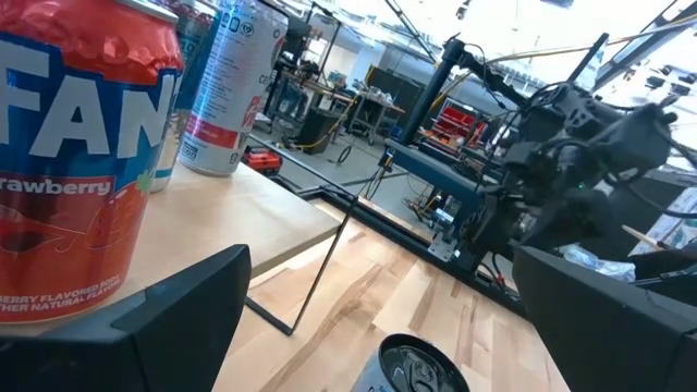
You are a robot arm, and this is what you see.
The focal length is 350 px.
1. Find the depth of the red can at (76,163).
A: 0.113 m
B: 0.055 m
A
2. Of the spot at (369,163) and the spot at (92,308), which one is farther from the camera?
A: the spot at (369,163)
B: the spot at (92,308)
A
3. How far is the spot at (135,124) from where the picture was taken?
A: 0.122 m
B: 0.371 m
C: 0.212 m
A
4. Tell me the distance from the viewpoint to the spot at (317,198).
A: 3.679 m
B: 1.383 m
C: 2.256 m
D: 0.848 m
D
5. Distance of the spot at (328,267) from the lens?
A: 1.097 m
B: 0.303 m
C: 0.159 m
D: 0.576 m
D
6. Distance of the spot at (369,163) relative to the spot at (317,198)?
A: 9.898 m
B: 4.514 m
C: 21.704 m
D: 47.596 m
B
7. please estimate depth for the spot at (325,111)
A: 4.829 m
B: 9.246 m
A
